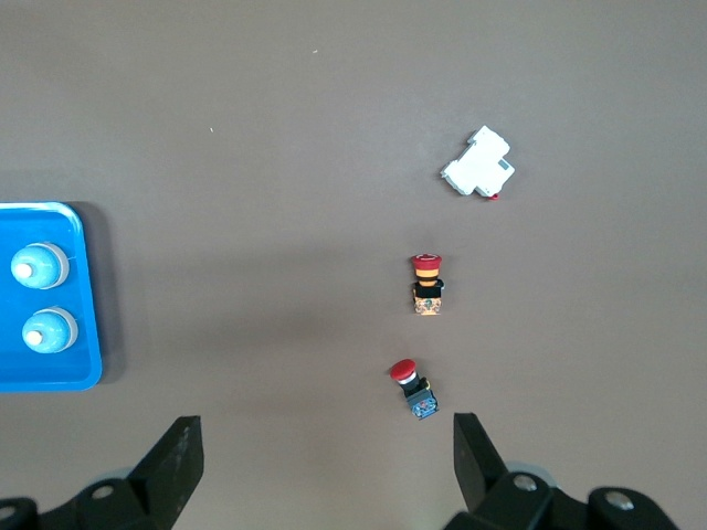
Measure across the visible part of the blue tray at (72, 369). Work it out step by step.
Actual size: about 26.5 cm
Edges: (50, 202), (50, 390)
Size in pixels = 390 - 202 = 188 px
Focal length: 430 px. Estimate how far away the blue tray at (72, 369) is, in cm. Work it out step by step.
Depth = focal length * actual size / size in pixels = 430 * 26.5 / 188 = 60.6 cm
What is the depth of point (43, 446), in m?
0.651
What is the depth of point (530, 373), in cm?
60.6
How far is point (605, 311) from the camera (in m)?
0.587
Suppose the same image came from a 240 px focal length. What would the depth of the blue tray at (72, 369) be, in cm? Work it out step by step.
Depth = focal length * actual size / size in pixels = 240 * 26.5 / 188 = 33.8 cm
